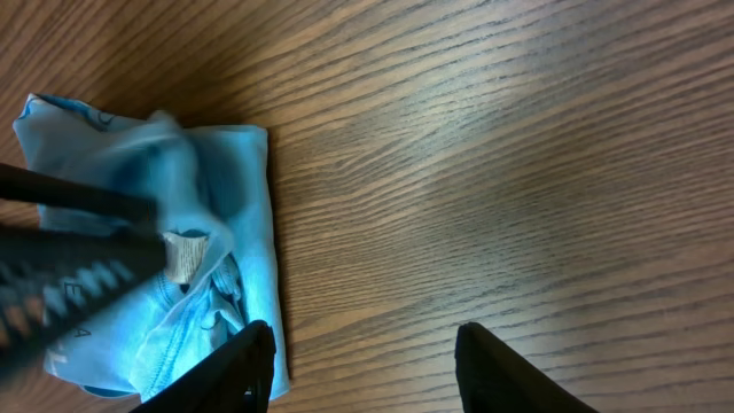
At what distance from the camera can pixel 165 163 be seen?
7.02 inches

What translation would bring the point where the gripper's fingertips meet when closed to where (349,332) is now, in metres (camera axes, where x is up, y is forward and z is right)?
(-0.047, 0.145, -0.009)

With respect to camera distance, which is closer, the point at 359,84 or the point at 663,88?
the point at 663,88

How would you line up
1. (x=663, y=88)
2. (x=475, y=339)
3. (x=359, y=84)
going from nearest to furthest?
(x=475, y=339) → (x=663, y=88) → (x=359, y=84)

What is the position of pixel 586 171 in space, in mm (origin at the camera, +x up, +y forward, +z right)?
(16, 172, 104)

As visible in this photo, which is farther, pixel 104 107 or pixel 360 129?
pixel 104 107

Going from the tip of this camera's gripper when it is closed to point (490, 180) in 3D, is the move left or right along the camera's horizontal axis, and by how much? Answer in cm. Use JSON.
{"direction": "right", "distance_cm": 6.4}

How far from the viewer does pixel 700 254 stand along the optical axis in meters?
0.166

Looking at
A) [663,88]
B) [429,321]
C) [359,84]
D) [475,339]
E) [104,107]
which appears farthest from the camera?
[104,107]

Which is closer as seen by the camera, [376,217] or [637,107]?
[637,107]

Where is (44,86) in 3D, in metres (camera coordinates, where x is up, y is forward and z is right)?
(0.087, 0.272, -0.236)

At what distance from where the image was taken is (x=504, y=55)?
0.171 metres

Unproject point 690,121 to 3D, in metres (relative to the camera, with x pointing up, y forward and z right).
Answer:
(0.035, 0.154, 0.137)

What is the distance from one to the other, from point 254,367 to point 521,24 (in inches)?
6.76

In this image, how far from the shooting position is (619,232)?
174 mm

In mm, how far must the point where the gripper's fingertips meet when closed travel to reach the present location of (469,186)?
119

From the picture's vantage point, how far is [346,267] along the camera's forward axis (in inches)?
8.97

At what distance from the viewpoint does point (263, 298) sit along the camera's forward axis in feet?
0.746

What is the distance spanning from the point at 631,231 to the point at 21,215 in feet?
1.436

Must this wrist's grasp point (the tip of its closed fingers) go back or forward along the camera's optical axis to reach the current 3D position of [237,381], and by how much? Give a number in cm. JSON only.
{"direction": "back", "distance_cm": 2.4}

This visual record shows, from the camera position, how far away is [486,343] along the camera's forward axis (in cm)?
7.8

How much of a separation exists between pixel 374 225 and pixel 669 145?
5.61 inches

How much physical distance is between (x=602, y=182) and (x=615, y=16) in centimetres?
7.1

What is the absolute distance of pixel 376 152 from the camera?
0.203 meters

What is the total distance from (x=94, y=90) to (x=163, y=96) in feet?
0.202

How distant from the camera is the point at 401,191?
204 mm

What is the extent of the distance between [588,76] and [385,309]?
0.161 meters
